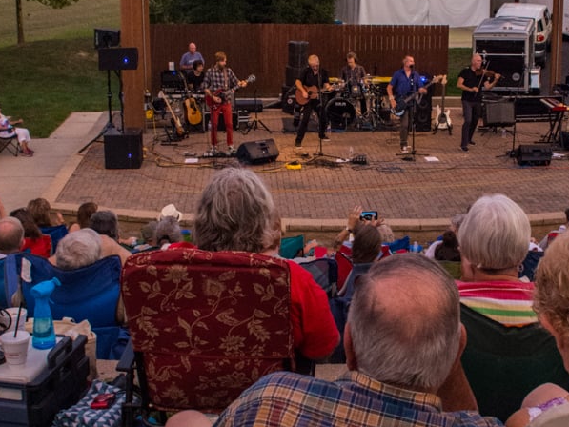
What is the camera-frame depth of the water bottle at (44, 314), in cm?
389.1
